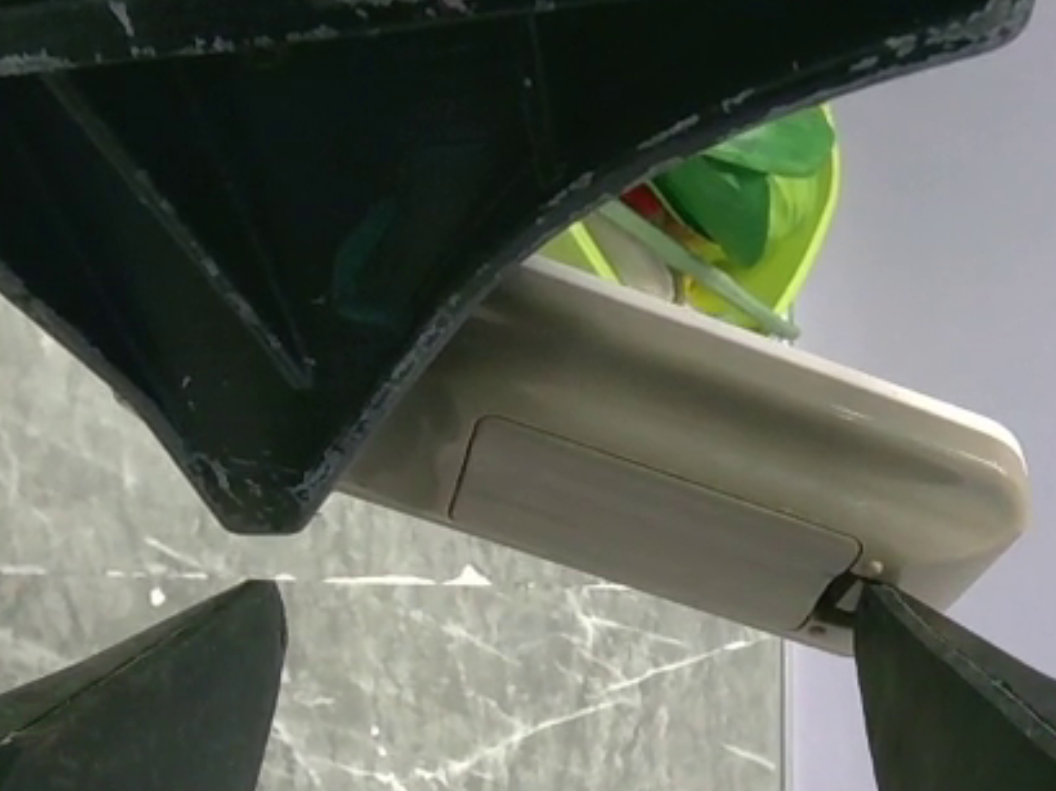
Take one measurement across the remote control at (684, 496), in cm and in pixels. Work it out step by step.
True size ≈ 4.1 cm
Opposite edges: (652, 593), (741, 327)
Size in pixels = √((741 - 652)² + (593 - 327)²) = 280 px
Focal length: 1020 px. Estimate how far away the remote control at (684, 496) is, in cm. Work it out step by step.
Distance = focal length × true size / size in pixels = 1020 × 4.1 / 280 = 14.9 cm
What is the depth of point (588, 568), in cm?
15.1
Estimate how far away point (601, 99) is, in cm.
8.3
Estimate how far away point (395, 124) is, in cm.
9.3
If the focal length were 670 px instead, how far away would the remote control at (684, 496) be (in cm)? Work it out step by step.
Distance = focal length × true size / size in pixels = 670 × 4.1 / 280 = 9.8 cm
